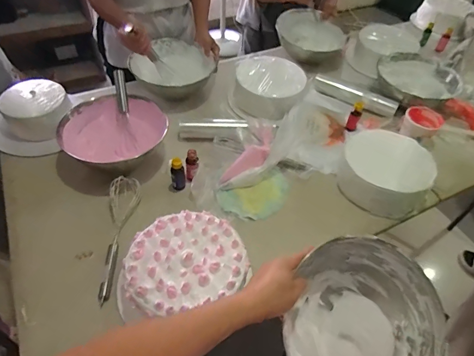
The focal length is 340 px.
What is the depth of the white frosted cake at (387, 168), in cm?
79.6
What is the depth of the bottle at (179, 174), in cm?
76.5
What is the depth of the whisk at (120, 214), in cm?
68.7
